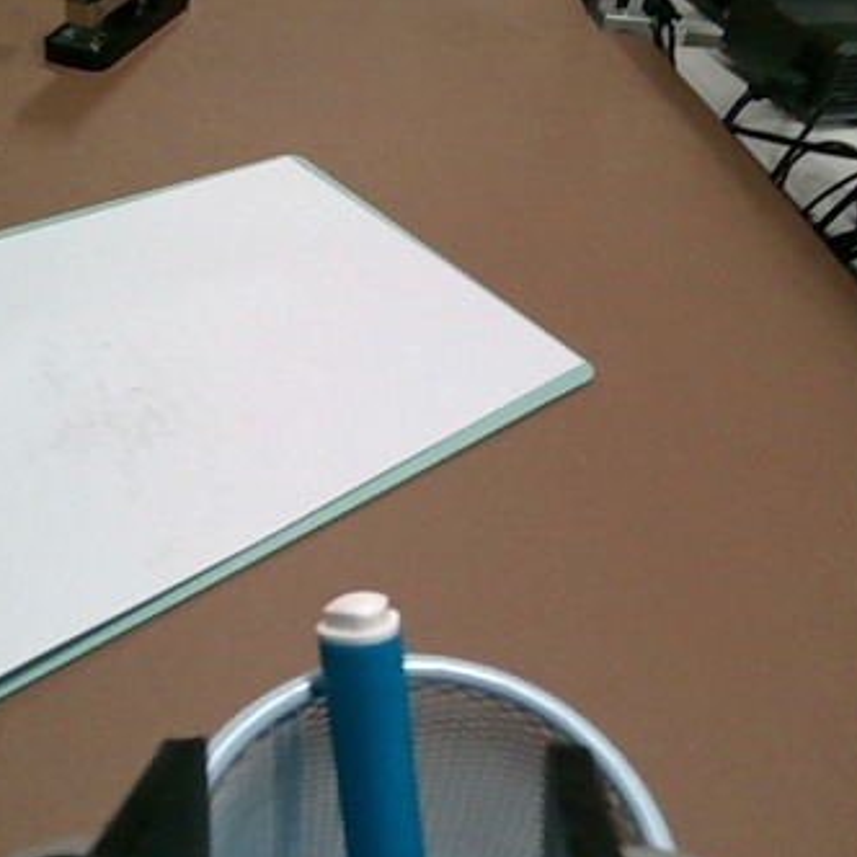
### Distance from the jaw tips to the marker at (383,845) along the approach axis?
1.0 cm

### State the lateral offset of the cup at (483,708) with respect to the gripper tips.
right by 1.8 cm

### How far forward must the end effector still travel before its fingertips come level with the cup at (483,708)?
3.4 cm

